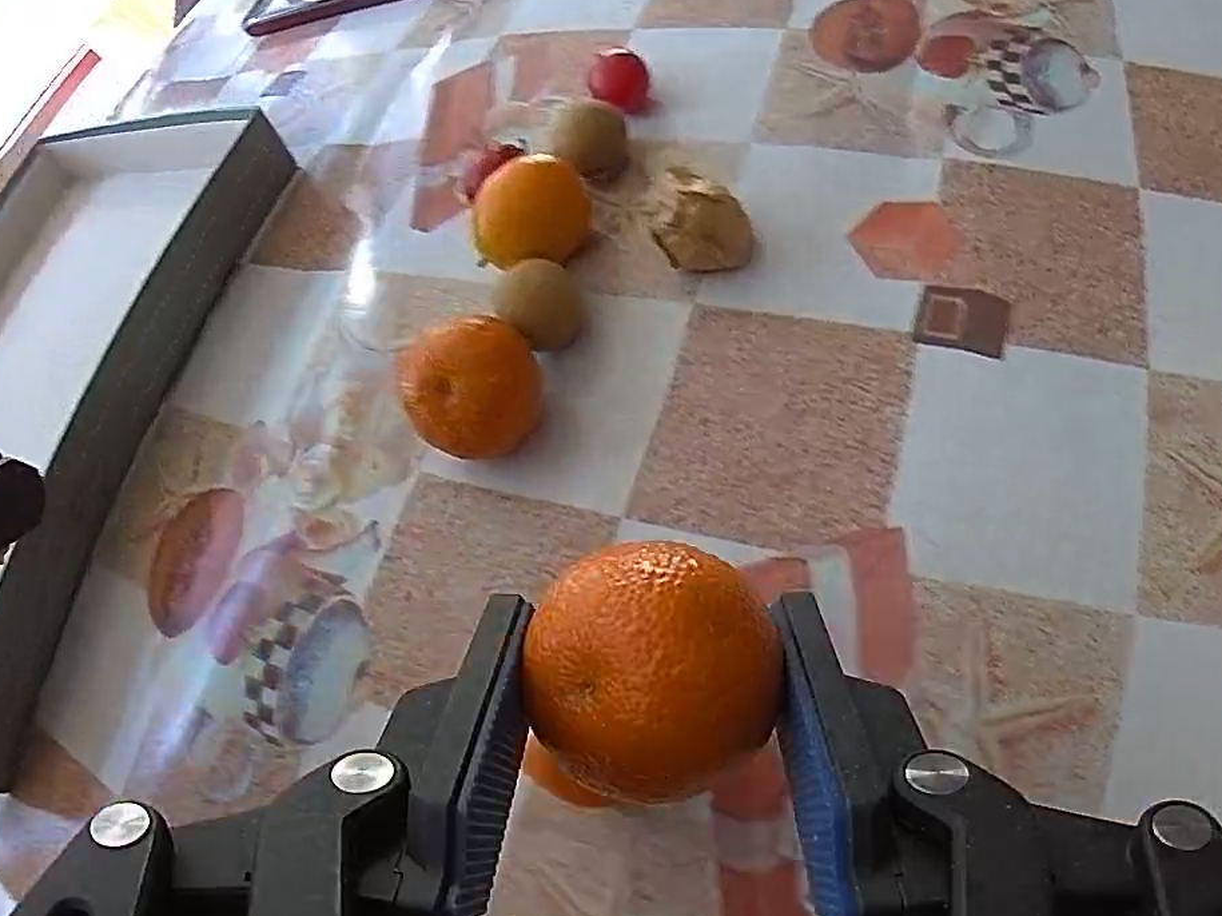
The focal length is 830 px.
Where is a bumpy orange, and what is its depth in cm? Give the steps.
Pixel: (528, 206)
Edges: (471, 216), (591, 204)
Size in pixels = √((591 − 471)² + (216 − 204)²) = 121 px
True size ≈ 3.6 cm
Distance = focal length × true size ÷ size in pixels = 830 × 3.6 ÷ 121 = 24.7 cm
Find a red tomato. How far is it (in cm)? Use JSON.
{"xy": [617, 80], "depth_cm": 27.0}
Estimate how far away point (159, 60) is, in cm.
43.8
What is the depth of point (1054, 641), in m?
0.163
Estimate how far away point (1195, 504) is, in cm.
16.7
